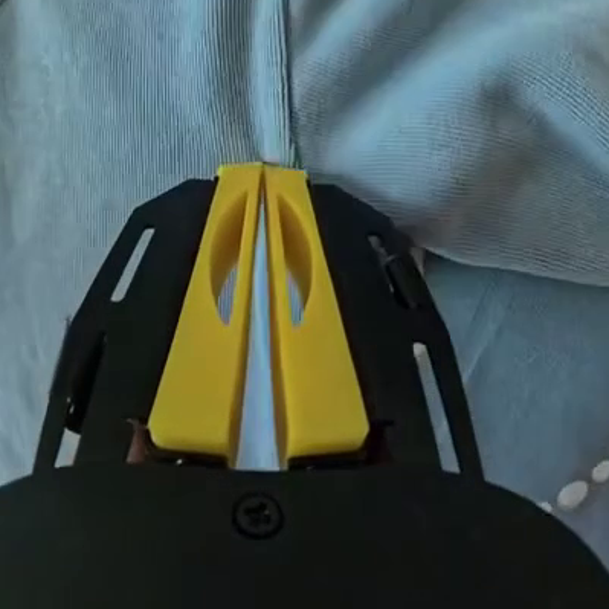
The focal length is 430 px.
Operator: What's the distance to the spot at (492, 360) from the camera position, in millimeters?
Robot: about 214 millimeters
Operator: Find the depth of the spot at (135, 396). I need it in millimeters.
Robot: about 68 millimeters
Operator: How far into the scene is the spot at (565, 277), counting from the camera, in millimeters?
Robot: about 196 millimeters
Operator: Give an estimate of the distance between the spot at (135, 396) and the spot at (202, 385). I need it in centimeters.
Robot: about 1.1 centimeters
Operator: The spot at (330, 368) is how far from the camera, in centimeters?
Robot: about 7.5 centimeters
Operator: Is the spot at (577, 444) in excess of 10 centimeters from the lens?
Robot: yes
